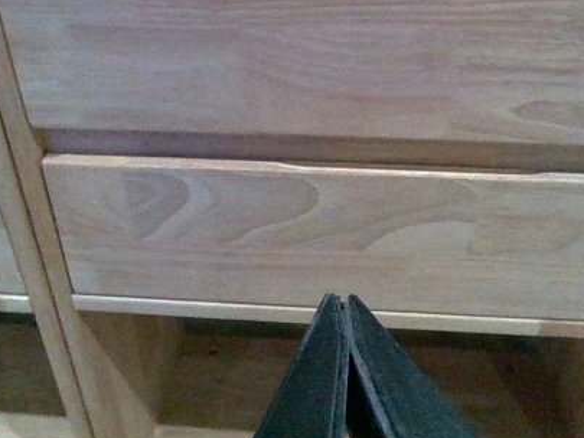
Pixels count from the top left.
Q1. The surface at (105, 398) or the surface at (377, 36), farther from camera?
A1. the surface at (105, 398)

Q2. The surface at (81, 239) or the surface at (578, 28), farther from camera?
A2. the surface at (81, 239)

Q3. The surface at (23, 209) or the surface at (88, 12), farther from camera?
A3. the surface at (23, 209)

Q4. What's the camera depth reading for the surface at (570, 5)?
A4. about 33.5 cm

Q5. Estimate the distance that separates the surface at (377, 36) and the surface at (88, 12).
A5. about 18.5 cm

